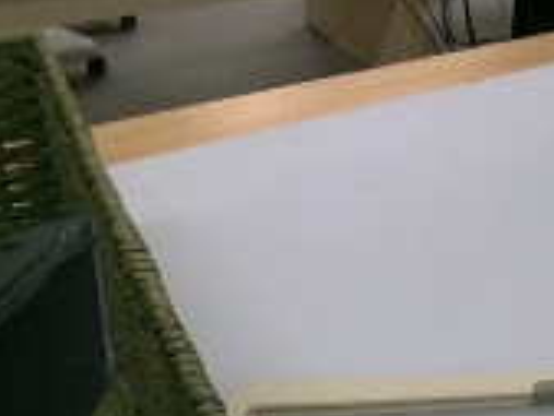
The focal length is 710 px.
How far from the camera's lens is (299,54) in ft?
6.85

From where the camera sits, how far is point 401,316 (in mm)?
353

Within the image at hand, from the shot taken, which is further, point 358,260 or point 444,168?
point 444,168

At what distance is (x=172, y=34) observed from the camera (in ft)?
7.21

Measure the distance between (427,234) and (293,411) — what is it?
0.15 metres

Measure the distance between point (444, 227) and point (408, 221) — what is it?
0.02 meters

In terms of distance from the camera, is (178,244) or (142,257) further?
(178,244)

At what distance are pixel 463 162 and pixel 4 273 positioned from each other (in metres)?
0.43

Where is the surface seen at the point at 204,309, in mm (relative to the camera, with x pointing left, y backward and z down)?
(34, -361, 50)

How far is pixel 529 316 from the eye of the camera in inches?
13.78

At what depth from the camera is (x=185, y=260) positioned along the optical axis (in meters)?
0.39

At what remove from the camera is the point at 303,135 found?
50.3 centimetres

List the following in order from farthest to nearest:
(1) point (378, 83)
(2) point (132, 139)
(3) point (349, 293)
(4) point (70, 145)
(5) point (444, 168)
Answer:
(1) point (378, 83)
(2) point (132, 139)
(5) point (444, 168)
(3) point (349, 293)
(4) point (70, 145)

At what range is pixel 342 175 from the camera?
460 mm

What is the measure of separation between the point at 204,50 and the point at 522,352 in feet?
6.12

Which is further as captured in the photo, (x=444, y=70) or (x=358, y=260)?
(x=444, y=70)

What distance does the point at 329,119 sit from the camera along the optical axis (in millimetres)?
524

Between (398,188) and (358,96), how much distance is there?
167mm

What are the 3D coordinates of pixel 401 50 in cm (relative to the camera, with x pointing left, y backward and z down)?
(-33.4, -185.5, -41.8)

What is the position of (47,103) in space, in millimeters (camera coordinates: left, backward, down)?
(102, -333, -47)

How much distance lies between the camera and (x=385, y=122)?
0.52 m

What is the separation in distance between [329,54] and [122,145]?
1.64 meters

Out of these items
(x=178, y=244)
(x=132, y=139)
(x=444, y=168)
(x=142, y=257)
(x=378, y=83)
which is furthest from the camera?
(x=378, y=83)
